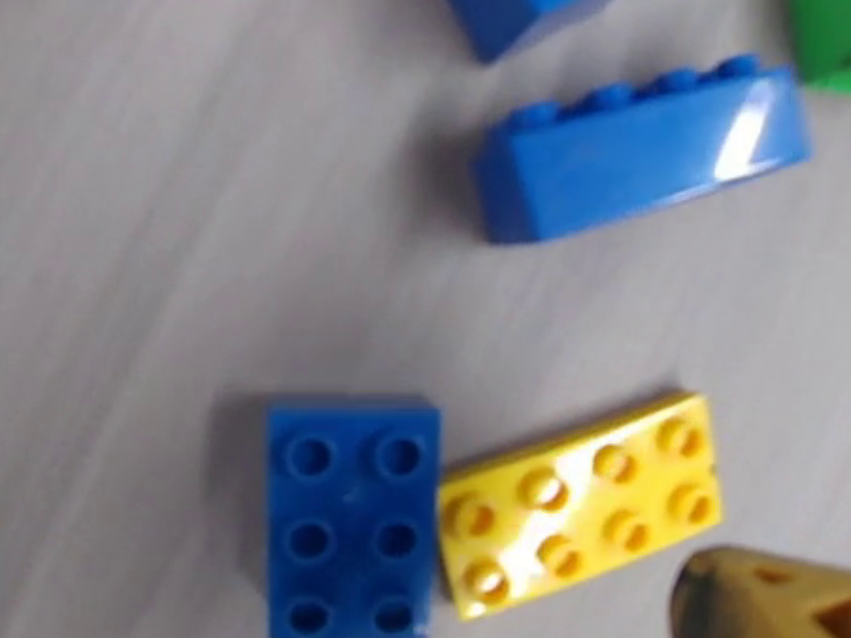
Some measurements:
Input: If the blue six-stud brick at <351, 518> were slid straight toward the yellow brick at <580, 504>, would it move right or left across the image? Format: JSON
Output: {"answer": "right"}
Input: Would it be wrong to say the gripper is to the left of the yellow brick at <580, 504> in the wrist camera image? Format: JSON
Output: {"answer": "no"}
